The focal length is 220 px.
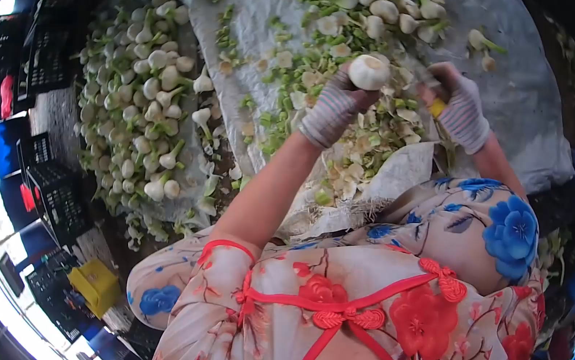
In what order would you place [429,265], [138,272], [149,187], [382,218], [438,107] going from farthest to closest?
1. [149,187]
2. [382,218]
3. [138,272]
4. [438,107]
5. [429,265]

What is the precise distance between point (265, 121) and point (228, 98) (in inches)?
4.41

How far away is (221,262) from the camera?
9.35 inches

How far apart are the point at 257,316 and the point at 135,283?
220 mm

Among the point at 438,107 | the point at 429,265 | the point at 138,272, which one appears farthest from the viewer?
the point at 138,272

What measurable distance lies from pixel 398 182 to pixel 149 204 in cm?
77.6

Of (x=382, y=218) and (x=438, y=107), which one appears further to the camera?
(x=382, y=218)

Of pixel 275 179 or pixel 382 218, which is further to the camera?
pixel 382 218

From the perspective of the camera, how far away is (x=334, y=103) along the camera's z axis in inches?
10.05

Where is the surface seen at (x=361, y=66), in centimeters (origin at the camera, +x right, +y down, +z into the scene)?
(9.1, -13.9, 23.7)

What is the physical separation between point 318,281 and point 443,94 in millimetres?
248

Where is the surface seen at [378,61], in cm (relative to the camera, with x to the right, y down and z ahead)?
(11.4, -14.6, 23.3)

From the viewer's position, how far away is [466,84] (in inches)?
6.76

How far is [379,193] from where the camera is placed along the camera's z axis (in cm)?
38.6

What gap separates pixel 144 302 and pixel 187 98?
52.0cm

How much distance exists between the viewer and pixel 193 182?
0.636 meters

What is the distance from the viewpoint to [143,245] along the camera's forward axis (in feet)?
2.655

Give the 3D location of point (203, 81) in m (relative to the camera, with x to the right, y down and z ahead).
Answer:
(-0.210, -0.245, 0.491)

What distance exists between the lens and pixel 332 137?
283mm

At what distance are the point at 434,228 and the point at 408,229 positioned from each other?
0.206 ft

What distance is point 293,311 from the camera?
165 mm

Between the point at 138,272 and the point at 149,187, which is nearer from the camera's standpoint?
the point at 138,272

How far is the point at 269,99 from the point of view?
1.650 ft
